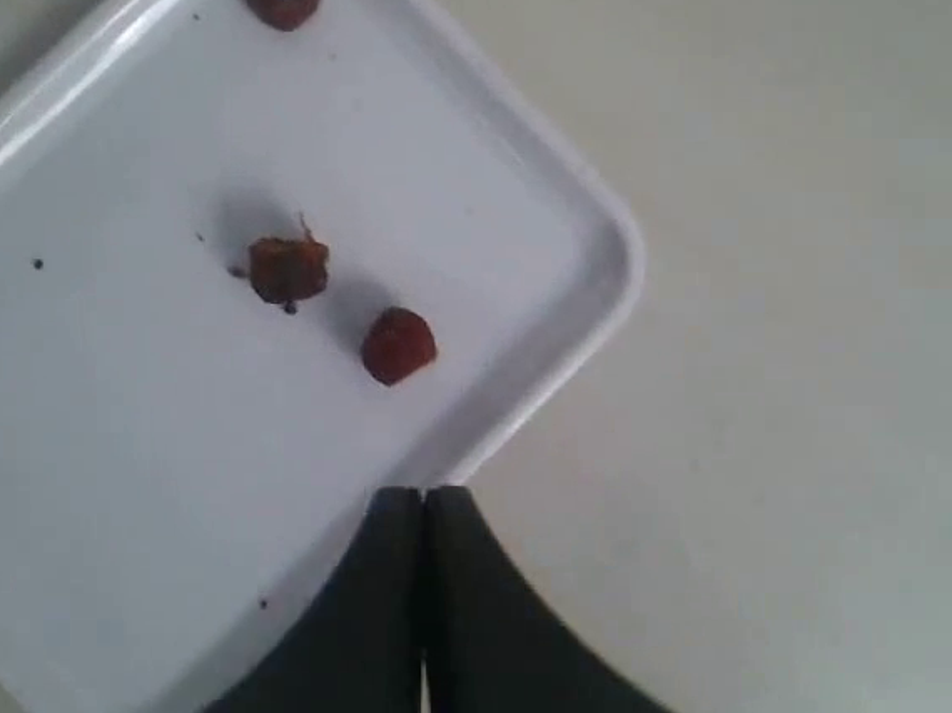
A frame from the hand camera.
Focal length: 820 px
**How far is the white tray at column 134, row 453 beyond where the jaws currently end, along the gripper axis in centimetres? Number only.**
15.0

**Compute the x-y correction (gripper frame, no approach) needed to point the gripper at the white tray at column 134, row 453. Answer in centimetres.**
left by 9.6 / down by 6.8

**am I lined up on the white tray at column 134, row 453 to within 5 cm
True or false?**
false

